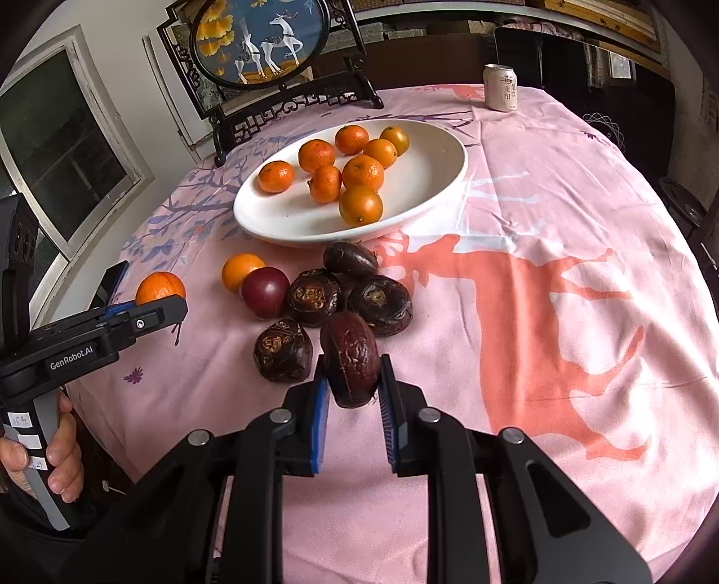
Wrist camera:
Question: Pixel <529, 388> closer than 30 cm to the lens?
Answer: Yes

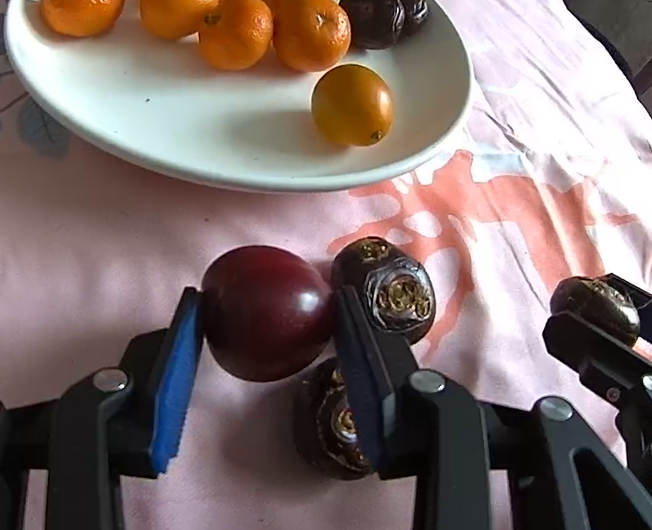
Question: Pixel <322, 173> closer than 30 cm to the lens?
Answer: Yes

